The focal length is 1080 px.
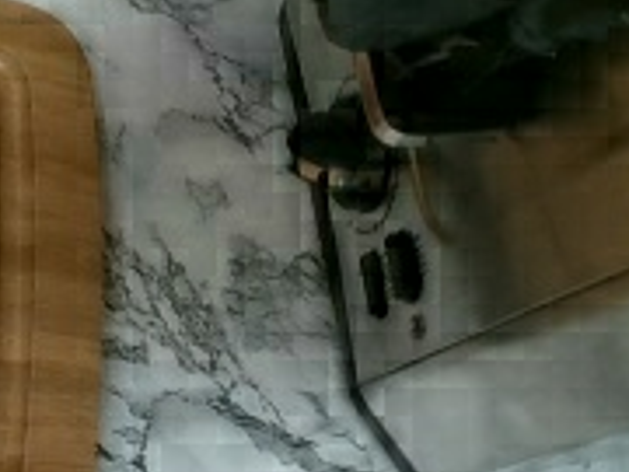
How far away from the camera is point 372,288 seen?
0.257m

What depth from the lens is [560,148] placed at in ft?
0.631

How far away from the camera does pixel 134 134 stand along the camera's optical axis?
0.977 feet

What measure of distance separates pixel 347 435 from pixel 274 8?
129mm

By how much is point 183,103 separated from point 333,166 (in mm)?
76

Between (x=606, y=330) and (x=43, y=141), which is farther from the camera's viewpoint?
(x=43, y=141)

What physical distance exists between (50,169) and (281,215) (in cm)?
7.0

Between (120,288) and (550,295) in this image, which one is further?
(120,288)

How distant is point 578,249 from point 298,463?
0.122m

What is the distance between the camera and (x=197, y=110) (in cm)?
30.7

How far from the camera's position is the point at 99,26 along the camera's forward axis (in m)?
0.304

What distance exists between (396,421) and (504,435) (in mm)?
35

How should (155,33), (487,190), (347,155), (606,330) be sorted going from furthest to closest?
(155,33), (347,155), (487,190), (606,330)

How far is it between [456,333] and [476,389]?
13 millimetres

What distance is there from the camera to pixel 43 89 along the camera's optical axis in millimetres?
272

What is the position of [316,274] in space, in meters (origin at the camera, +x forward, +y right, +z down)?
(0.305, 0.000, 0.011)

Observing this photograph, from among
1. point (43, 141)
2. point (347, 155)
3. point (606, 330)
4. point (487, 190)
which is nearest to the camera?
point (606, 330)

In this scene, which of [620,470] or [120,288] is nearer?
[120,288]

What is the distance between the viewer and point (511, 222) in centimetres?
20.7

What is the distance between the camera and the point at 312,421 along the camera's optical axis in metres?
0.291

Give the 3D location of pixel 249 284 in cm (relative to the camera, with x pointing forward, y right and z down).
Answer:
(29.6, -1.8, 1.4)

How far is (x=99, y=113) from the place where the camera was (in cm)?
29.6

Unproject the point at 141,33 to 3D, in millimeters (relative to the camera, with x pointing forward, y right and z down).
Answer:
(308, -50, -58)
